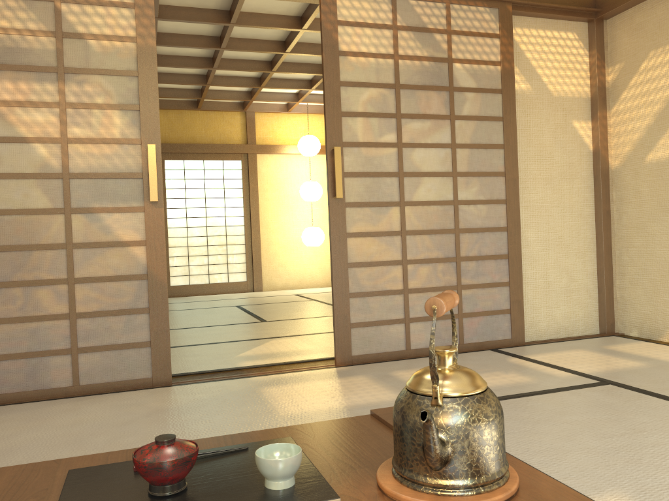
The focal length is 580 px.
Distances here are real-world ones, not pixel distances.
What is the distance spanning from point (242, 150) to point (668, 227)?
22.1ft

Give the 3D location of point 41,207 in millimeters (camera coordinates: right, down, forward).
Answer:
(-1485, -217, 2936)

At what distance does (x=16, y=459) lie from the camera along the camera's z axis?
6.77ft

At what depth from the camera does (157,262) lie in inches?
122

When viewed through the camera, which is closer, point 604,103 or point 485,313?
point 485,313

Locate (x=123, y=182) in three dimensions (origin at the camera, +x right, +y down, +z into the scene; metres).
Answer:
(-1.11, -0.36, 3.06)

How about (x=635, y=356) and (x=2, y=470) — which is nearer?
(x=2, y=470)

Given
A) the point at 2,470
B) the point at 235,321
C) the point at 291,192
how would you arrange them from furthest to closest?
the point at 291,192 → the point at 235,321 → the point at 2,470

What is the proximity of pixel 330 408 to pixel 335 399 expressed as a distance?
0.15 meters

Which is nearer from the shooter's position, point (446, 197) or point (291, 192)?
point (446, 197)

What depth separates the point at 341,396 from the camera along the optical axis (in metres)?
2.72

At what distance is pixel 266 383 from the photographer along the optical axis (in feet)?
9.96

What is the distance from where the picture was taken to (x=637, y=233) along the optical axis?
3935 mm

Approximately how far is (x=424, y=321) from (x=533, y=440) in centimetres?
161

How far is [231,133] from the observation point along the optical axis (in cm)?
923

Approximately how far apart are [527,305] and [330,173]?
1679 mm

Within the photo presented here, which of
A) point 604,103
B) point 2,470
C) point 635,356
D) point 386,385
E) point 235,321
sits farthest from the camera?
point 235,321

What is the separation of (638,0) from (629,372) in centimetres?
245

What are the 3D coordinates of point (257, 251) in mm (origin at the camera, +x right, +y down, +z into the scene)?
(-1232, 16, 9302)

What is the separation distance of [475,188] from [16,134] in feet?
8.67

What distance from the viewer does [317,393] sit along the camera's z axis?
9.16 feet

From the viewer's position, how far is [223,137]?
919cm

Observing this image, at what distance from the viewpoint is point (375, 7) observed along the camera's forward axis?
3.51 meters
